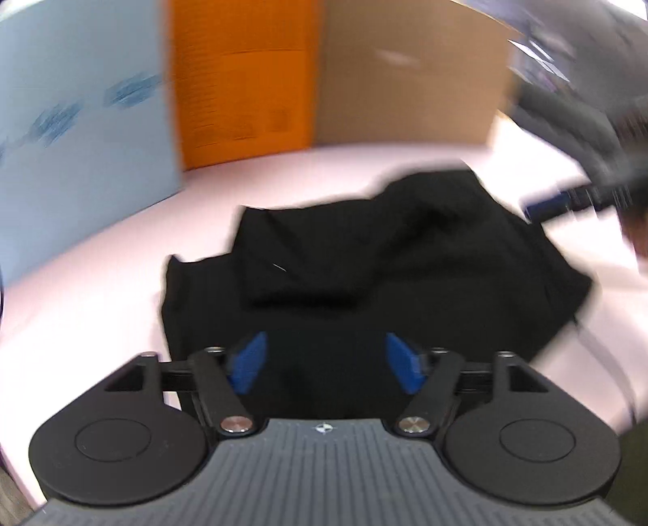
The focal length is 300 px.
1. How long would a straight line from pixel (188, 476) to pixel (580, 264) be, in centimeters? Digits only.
51.2
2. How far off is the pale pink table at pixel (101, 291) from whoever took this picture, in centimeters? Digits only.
24.6
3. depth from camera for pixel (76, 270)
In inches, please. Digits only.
10.3
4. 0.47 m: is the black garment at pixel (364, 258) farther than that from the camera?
Nope
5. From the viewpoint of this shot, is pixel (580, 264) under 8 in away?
Nope
